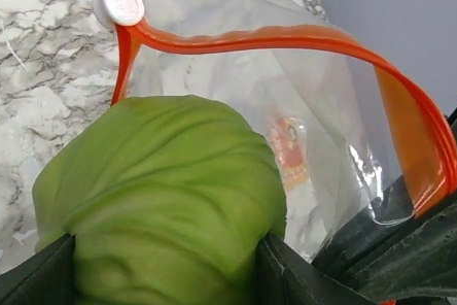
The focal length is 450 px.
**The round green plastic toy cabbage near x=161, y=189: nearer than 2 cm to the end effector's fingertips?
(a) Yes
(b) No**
b

